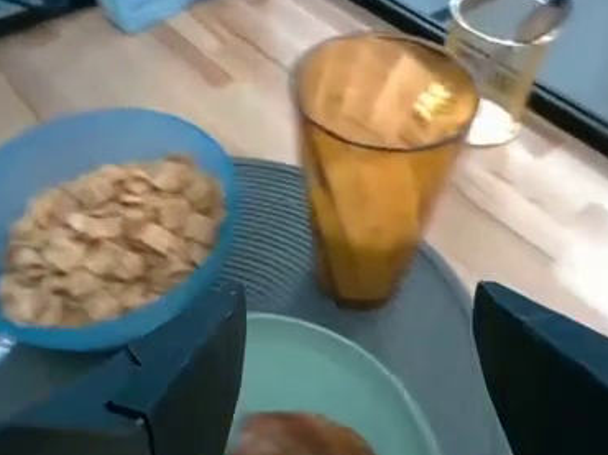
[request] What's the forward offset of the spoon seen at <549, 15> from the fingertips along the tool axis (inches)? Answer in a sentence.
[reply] To be level with the spoon seen at <549, 15>, the gripper must still advance 12.8 in.
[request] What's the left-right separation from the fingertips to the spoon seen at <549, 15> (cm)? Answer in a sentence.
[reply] The lateral offset of the spoon seen at <549, 15> from the gripper fingertips is 15.3 cm to the right.
